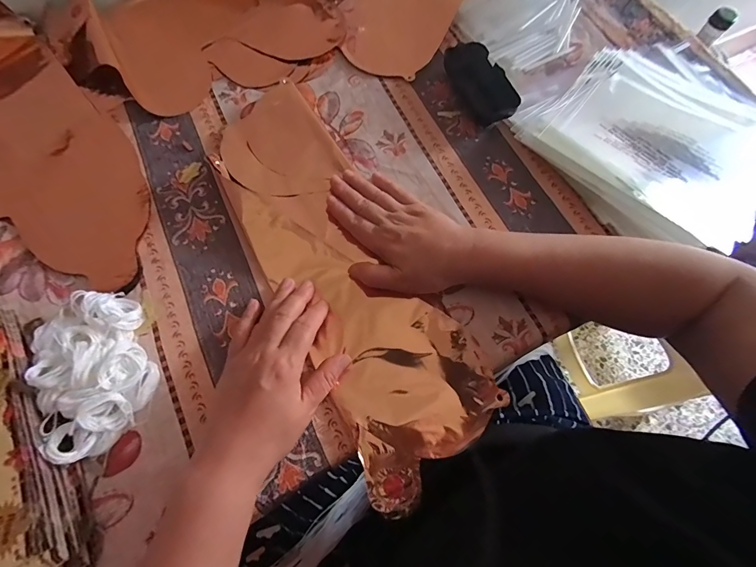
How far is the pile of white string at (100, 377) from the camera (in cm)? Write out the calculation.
Opposite edges: (80, 290), (80, 460)
True size ≈ 13.6 cm
Size in the image = 460 − 290 = 170 px
Focal length ≈ 360 px
Distance = focal length × true size ÷ size in the image = 360 × 13.6 ÷ 170 = 28.8 cm
